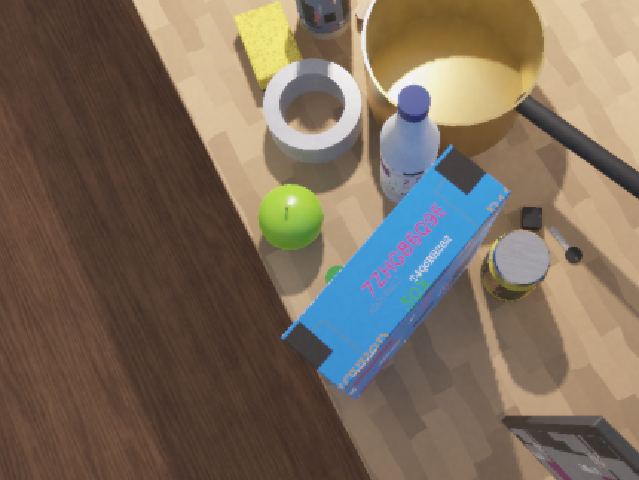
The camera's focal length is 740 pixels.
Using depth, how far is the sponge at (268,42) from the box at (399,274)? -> My estimate is 44.6 cm.
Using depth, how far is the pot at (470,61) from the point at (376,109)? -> My estimate is 14.6 cm.
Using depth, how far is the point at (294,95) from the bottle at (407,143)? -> My estimate is 24.3 cm.
